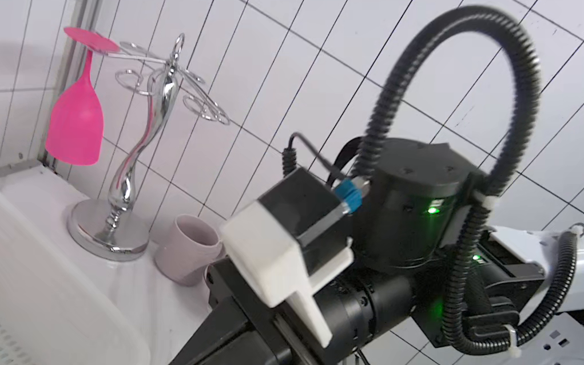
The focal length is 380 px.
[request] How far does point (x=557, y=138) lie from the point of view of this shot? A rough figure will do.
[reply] About 66cm
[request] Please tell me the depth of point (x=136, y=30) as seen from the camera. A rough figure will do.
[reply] About 70cm
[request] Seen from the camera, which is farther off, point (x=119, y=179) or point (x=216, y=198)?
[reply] Point (x=216, y=198)
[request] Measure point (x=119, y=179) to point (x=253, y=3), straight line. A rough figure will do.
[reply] About 35cm
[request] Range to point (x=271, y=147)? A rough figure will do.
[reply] About 71cm
